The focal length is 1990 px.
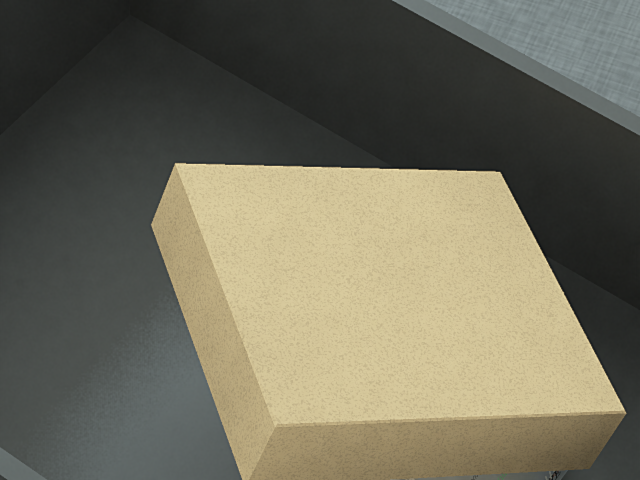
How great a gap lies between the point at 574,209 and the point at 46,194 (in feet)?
0.852

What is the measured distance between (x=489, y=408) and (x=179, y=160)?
28.3 centimetres

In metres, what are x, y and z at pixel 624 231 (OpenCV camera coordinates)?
(0.140, -0.004, 0.913)

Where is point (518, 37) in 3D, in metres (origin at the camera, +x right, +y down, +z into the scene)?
(0.105, -0.107, 1.053)

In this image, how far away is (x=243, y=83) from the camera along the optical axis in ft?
3.365

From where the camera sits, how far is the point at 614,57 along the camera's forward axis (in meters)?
1.046

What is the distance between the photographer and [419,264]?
818 mm

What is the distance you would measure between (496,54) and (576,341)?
14.5 cm

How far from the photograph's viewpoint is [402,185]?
85.1cm

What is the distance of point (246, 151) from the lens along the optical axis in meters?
0.999

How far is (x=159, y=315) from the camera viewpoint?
0.940 m

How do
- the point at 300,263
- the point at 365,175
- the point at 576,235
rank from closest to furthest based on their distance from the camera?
the point at 300,263 < the point at 365,175 < the point at 576,235

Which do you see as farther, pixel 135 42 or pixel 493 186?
pixel 135 42

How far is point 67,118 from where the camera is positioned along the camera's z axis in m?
1.009

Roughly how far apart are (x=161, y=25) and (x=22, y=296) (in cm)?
17.9

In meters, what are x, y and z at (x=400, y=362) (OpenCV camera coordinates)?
(0.031, 0.048, 0.772)

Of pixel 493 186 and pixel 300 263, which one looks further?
pixel 493 186

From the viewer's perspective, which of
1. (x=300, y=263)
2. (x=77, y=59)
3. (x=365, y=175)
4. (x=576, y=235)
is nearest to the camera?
(x=300, y=263)

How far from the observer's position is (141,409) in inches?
35.81

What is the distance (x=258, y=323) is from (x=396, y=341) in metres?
0.057

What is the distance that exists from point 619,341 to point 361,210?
0.573 feet

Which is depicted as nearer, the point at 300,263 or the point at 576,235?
the point at 300,263

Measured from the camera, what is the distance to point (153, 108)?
39.94 inches
